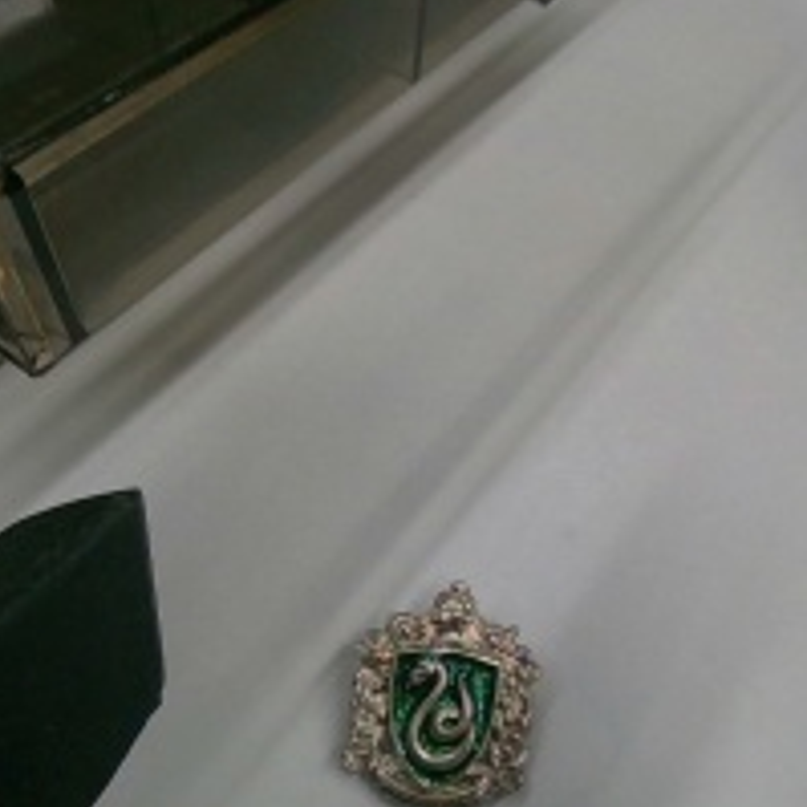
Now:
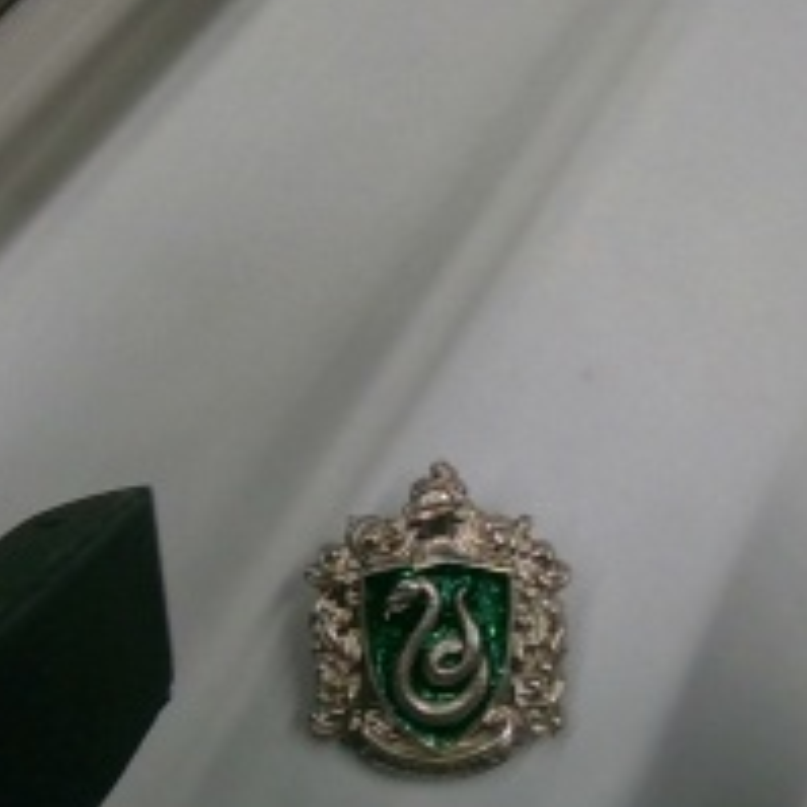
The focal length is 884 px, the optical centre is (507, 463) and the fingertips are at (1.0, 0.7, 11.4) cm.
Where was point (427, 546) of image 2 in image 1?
[443, 639]
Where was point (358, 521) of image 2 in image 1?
[396, 615]
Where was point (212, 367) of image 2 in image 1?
[300, 494]
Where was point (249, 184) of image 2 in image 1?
[342, 367]
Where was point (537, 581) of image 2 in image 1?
[517, 674]
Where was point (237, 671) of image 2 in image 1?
[292, 716]
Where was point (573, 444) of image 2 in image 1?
[555, 581]
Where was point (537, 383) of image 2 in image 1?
[533, 534]
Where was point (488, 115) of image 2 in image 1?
[519, 339]
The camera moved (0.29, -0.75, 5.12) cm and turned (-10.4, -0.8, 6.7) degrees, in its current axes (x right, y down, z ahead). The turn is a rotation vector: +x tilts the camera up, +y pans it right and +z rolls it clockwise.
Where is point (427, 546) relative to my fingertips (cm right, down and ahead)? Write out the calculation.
Match in image 1: (443, 639)
Lens distortion: small
Corrected for the turn = (443, 639) rotated by (10.4, 0.8, -6.7) degrees = (468, 482)
Shift in y = 482 - 546 = -64 px
Pixels from centre = 482 - 463 = 19 px
Depth = (focal length · move down - pixels from centre · move ahead) / shift = (884 · (-0.75) - 19 · 5.12) / (-64) = (-663 - 97.28) / (-64) = -760.28 / (-64) = 11.9 cm
Right of the camera = (x - centre x) · depth / focal length = (427 - 507) · 11.9 / 884 = -1.1 cm
Down from the camera = (y - centre y) · depth / focal length = (546 - 463) · 11.9 / 884 = 1.1 cm
From the fingertips = (right, down, depth) - fingertips = (-1.1, 1.1, 11.9) - (1.0, 0.7, 11.4) = (-2.1, 0.4, 0.5) cm
Would the fingertips close on that exact spot? maybe
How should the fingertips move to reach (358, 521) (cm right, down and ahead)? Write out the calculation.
Match in image 1: (396, 615)
Lens distortion: small
Corrected for the turn = (396, 615) rotated by (10.4, 0.8, -6.7) degrees = (419, 464)
Shift in x = 419 - 358 = 61 px
Pixels from centre = 419 - 507 = -88 px
Depth = (focal length · move right - pixels from centre · move ahead) / shift = (884 · 0.29 - (-88) · 5.12) / 61 = (256.36 - (-450.56)) / 61 = 706.92 / 61 = 11.6 cm
Right of the camera = (x - centre x) · depth / focal length = (358 - 507) · 11.6 / 884 = -2.0 cm
Down from the camera = (y - centre y) · depth / focal length = (521 - 463) · 11.6 / 884 = 0.8 cm
From the fingertips = (right, down, depth) - fingertips = (-2.0, 0.8, 11.6) - (1.0, 0.7, 11.4) = (-3.0, 0.1, 0.2) cm
Would the fingertips close on that exact spot? maybe
